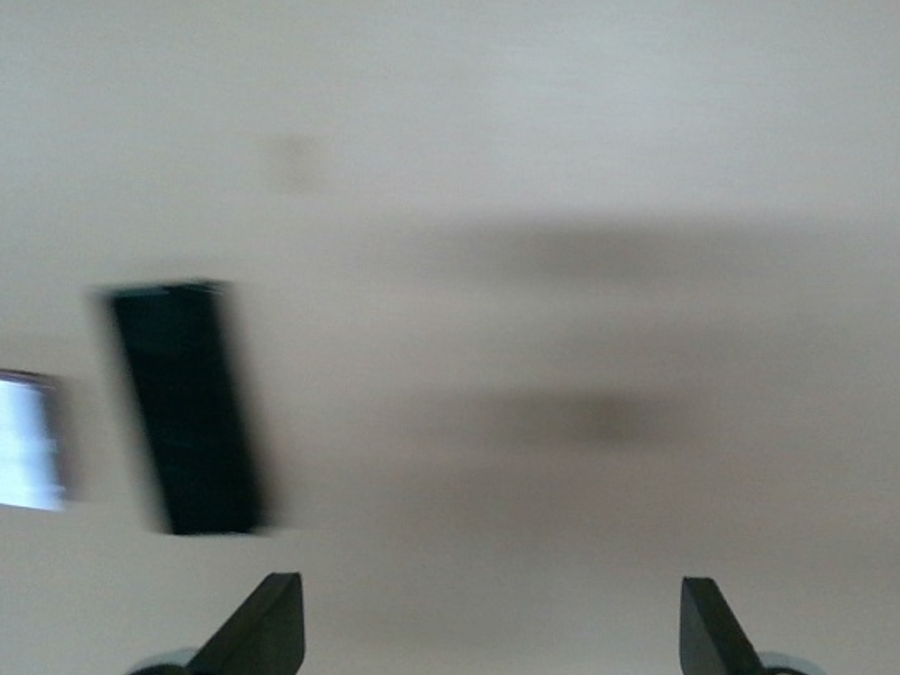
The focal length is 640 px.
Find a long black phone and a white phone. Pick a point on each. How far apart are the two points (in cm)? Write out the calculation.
Long black phone: at (189, 408), depth ≈ 37.7 cm
White phone: at (32, 441), depth ≈ 38.9 cm
Gap across the image ≈ 10.6 cm
Depth gap = 38.9 - 37.7 = 1.2 cm
Distance = √(gap across the image² + depth gap²) = √(10.6² + 1.2²) = 10.7 cm
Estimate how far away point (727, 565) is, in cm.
38.0
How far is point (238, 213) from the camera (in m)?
0.347
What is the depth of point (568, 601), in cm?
39.8
